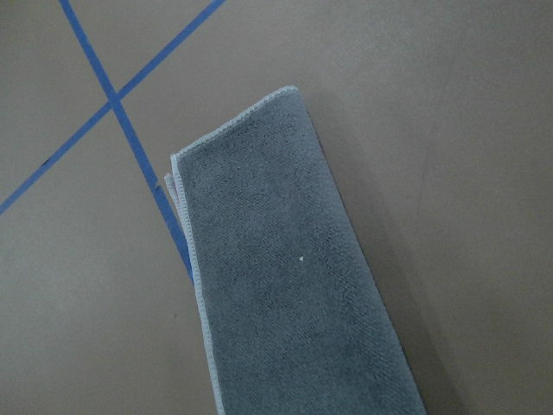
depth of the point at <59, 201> 14.5 inches.
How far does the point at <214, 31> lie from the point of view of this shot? 13.0 inches.
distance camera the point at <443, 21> 10.0 inches.
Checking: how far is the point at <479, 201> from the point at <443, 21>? 4.7 inches.
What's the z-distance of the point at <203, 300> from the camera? 10.9 inches.
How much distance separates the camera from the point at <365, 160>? 10.1 inches.
